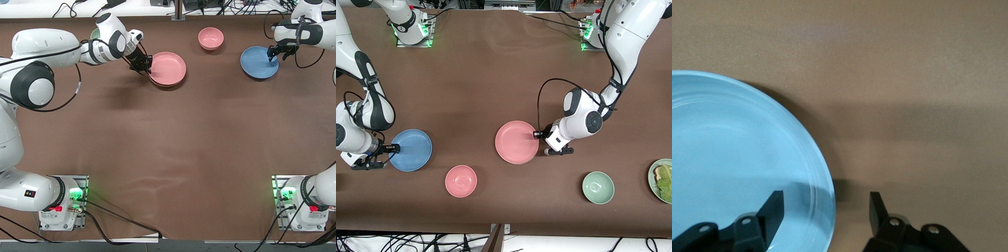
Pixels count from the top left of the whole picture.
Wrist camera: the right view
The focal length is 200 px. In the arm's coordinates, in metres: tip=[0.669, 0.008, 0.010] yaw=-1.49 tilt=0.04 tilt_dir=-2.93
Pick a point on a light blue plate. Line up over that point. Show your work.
Light blue plate: at (741, 158)
Going straight down, the gripper lands at: (828, 200)
Offset right in the image ~ -0.070 m
Offset up in the image ~ 0.035 m
Image right, in the arm's axes = (cos(yaw), sin(yaw)) = (cos(-1.49), sin(-1.49)) = (0.081, -0.997)
Image up, in the arm's axes = (-sin(yaw), cos(yaw)) = (0.997, 0.081)
Move = offset right * image right + offset up * image up = -0.070 * (0.081, -0.997) + 0.035 * (0.997, 0.081) = (0.029, 0.073) m
New position = tip + move = (0.669, 0.008) + (0.029, 0.073) = (0.698, 0.081) m
Distance to move = sqrt(0.029**2 + 0.073**2) = 0.079 m
Lined up already (within 0.02 m)? 0.079 >= 0.02, so no
